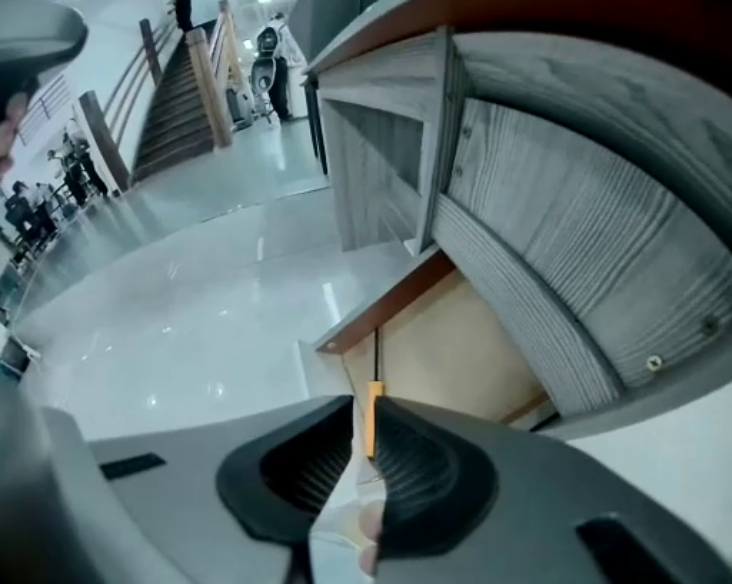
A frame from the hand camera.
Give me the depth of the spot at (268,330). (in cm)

76 centimeters

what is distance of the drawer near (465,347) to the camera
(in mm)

218 millimeters

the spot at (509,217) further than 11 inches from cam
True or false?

false

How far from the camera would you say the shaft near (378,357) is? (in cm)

28 centimeters

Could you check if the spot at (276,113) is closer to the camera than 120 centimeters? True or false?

false

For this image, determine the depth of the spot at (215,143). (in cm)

178 centimeters

